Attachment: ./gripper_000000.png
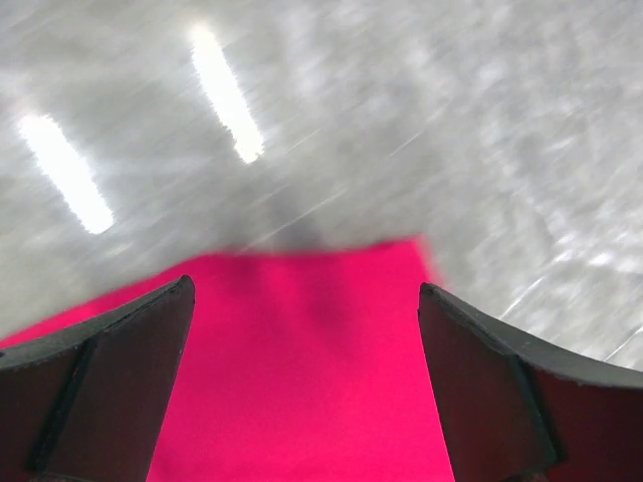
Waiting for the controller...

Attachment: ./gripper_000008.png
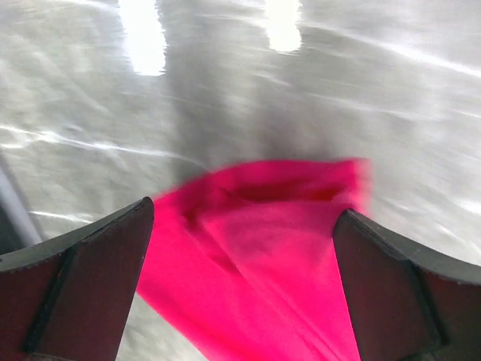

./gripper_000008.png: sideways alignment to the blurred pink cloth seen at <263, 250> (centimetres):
1.2 to the right
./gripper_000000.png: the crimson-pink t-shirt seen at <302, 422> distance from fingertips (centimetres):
18.8
